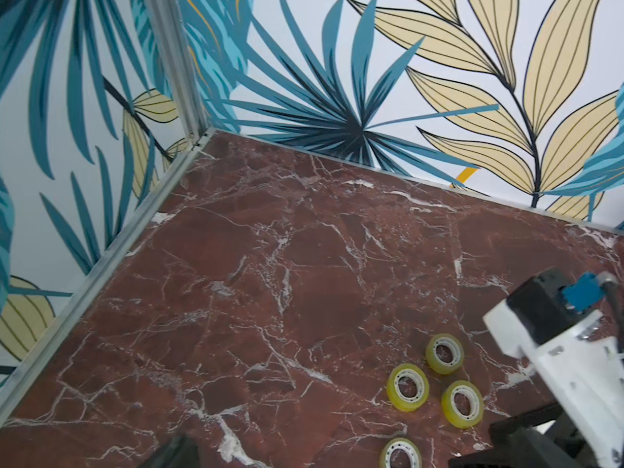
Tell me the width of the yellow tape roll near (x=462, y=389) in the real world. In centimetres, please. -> 5.0 cm wide.
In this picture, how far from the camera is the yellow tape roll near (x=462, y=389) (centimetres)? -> I'd estimate 40.0 cm.
